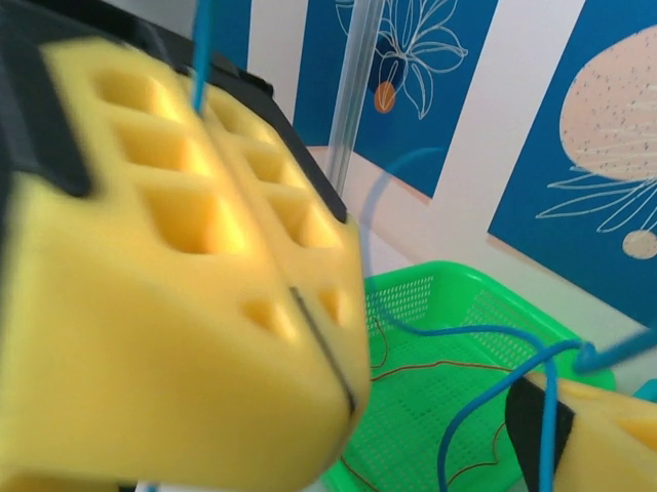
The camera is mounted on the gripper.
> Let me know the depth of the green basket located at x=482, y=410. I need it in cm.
48.4 centimetres.
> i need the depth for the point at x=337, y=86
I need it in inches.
Approximately 32.7 inches.
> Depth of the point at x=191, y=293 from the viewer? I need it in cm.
That's 3.9 centimetres.
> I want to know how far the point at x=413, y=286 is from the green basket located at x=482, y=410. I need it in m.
roughly 0.176 metres
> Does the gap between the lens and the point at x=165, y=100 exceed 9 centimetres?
no
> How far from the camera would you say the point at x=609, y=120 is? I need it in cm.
It's about 48.3 centimetres away.
